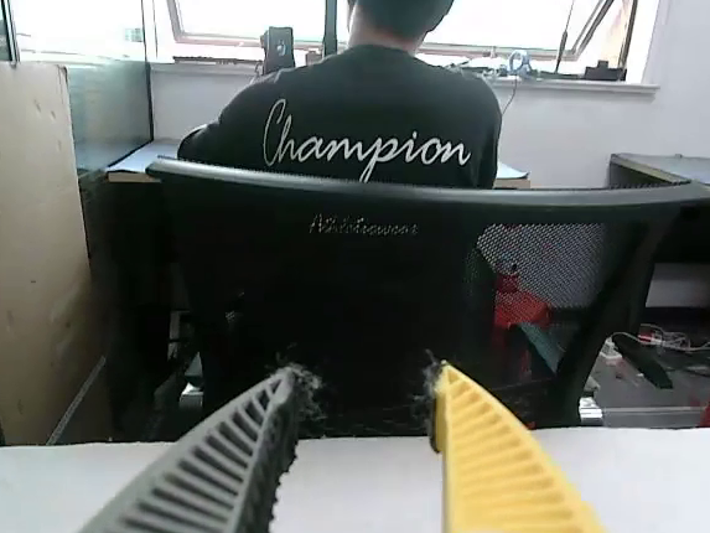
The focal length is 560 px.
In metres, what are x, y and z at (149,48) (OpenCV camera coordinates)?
(-0.696, -0.735, 1.881)

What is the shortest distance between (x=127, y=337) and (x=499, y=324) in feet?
4.28

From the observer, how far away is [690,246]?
2.08m

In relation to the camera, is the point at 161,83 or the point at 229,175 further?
the point at 161,83

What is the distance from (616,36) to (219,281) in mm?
1944

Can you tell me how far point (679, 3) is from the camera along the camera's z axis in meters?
1.87

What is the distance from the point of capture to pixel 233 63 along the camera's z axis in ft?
6.31

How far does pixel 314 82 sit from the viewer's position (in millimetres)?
747

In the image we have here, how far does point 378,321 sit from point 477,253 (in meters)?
0.12

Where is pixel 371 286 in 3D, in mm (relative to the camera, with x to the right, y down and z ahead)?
(15, 19, 528)

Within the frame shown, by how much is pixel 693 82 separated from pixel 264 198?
2040mm

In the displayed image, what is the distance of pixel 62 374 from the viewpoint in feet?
4.01

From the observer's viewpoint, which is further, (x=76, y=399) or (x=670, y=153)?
(x=670, y=153)

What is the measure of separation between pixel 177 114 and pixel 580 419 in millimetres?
1718

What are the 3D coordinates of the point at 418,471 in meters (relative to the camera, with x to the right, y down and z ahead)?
(0.049, 0.159, 0.436)

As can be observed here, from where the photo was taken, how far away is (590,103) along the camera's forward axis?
198.5cm

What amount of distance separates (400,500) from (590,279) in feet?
0.95

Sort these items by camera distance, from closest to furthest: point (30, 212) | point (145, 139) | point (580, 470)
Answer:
point (580, 470), point (30, 212), point (145, 139)

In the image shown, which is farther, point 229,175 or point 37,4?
point 37,4

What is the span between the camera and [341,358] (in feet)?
1.93

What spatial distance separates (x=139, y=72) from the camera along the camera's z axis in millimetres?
1773

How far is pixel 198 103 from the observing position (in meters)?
1.96

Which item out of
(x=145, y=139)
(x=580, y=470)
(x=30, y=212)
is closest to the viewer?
(x=580, y=470)
